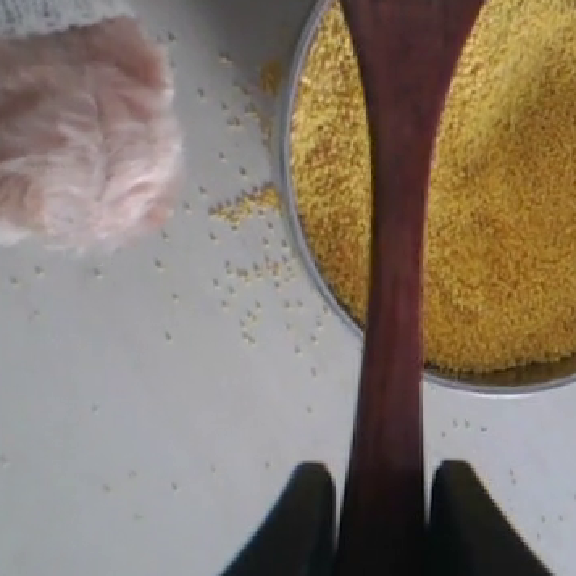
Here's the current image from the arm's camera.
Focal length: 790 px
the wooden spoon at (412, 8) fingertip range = 2.9 inches.
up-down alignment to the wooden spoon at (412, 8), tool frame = Up by 2.8 inches.
